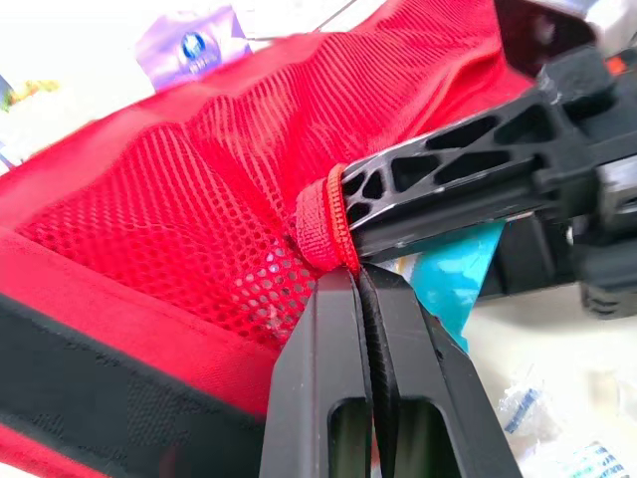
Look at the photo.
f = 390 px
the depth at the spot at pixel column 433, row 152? Roughly 0.094 m
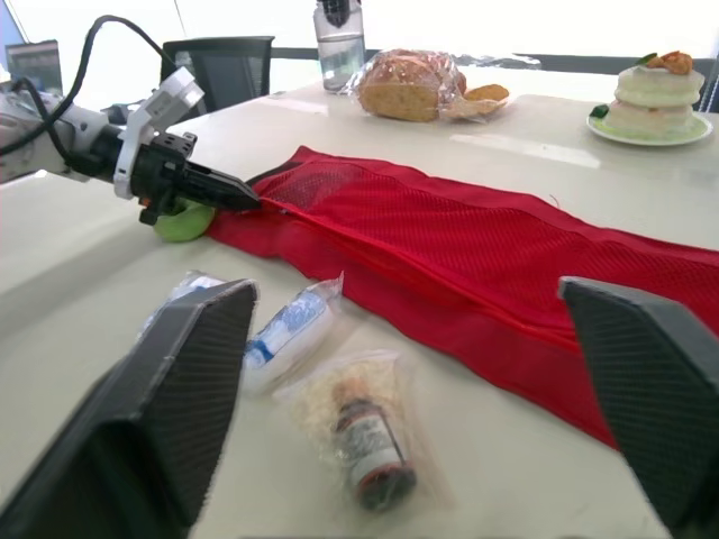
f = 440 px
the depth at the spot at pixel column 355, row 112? Roughly 0.655 m
